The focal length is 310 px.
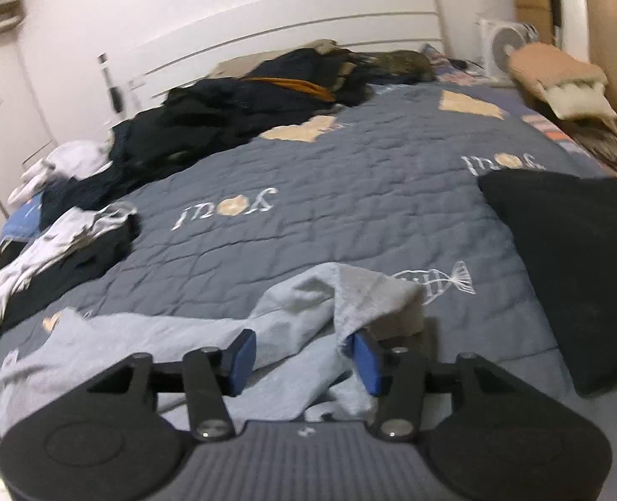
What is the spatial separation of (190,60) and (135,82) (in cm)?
45.8

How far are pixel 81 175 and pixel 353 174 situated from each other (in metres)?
1.116

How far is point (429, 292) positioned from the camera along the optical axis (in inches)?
12.91

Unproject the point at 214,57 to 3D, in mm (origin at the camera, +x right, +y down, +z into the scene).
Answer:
(-532, -1107, 1487)

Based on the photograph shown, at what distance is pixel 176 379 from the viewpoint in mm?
81

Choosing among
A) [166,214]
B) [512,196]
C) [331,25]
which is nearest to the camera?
[512,196]

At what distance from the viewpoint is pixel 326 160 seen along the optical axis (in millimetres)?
636

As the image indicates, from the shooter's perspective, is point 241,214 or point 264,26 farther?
point 264,26

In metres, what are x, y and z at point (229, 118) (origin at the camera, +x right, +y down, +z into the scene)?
(-0.230, -0.388, 0.841)

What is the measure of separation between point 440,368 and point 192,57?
6.409 feet

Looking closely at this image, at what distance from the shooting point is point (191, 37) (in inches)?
55.41

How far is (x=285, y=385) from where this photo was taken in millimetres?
214

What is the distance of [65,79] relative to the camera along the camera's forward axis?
5.075ft

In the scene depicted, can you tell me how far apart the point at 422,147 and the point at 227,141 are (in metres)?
0.518

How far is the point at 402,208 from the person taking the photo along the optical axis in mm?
456

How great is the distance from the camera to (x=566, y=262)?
0.249m

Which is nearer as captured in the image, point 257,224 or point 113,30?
point 257,224

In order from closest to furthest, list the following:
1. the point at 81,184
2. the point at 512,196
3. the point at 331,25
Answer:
the point at 512,196 → the point at 81,184 → the point at 331,25

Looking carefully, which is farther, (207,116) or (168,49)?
(168,49)

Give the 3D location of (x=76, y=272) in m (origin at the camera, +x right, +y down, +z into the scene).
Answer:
(-0.462, 0.039, 0.500)

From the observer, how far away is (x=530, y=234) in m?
0.307

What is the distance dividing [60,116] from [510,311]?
9.403 ft

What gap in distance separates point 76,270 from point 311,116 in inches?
29.74
